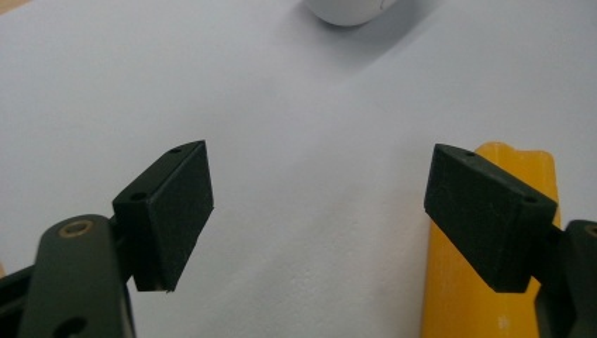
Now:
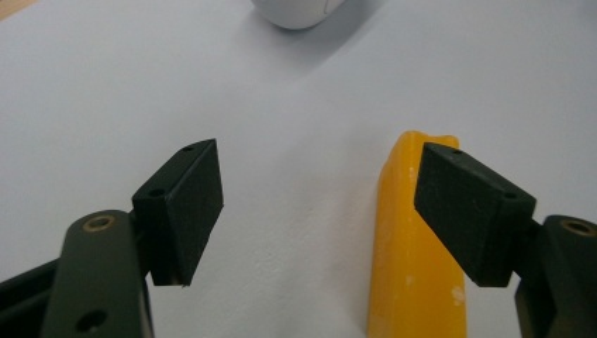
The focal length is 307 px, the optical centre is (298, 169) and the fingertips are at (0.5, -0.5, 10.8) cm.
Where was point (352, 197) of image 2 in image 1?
[402, 213]
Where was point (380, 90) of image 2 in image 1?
[436, 97]
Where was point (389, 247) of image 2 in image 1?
[461, 276]
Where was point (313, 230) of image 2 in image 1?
[357, 246]
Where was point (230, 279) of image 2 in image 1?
[261, 295]
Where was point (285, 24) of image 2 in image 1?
[333, 20]
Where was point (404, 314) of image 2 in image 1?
out of view
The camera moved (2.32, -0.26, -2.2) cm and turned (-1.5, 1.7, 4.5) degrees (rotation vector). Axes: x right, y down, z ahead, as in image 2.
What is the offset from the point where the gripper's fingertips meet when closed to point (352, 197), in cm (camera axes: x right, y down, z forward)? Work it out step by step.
Same point in image 1: (402, 213)
Lens distortion: small
Corrected for the turn = (402, 213) rotated by (1.5, -1.7, -4.5) degrees = (394, 197)
Shift in x = 394 - 352 = 42 px
Pixels from centre = 394 - 298 = 96 px
Depth = (focal length * move right - pixels from centre * move ahead) / shift = (307 * 2.32 - 96 * (-2.2)) / 42 = (712.24 - (-211.2)) / 42 = 923.44 / 42 = 22.0 cm
Right of the camera = (x - centre x) * depth / focal length = (352 - 298) * 22.0 / 307 = 3.9 cm
Down from the camera = (y - centre y) * depth / focal length = (197 - 169) * 22.0 / 307 = 2.0 cm
Offset = (right, down, depth) - fingertips = (3.9, 2.0, 22.0) - (0.5, -0.5, 10.8) = (3.4, 2.5, 11.2) cm
Between the fingers? no
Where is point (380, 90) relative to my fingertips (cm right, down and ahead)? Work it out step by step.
Same point in image 1: (436, 97)
Lens distortion: small
Corrected for the turn = (436, 97) rotated by (1.5, -1.7, -4.5) degrees = (420, 79)
Shift in x = 420 - 380 = 40 px
Pixels from centre = 420 - 298 = 122 px
Depth = (focal length * move right - pixels from centre * move ahead) / shift = (307 * 2.32 - 122 * (-2.2)) / 40 = (712.24 - (-268.4)) / 40 = 980.64 / 40 = 24.5 cm
Right of the camera = (x - centre x) * depth / focal length = (380 - 298) * 24.5 / 307 = 6.5 cm
Down from the camera = (y - centre y) * depth / focal length = (90 - 169) * 24.5 / 307 = -6.3 cm
Offset = (right, down, depth) - fingertips = (6.5, -6.3, 24.5) - (0.5, -0.5, 10.8) = (6.0, -5.8, 13.7) cm
Between the fingers? no
